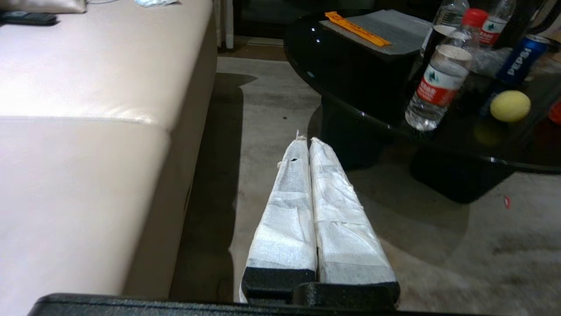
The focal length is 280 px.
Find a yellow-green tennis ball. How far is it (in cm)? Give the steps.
Location: (511, 103)
Opposite edges: (510, 90), (510, 122)
Span in pixels = 122 - 90 = 32 px
Real span ≈ 6.6 cm
Depth = focal length × real span / span in pixels = 280 × 6.6 / 32 = 57.8 cm
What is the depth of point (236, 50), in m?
1.73
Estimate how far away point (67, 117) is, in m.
0.48
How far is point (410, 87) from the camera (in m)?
0.69
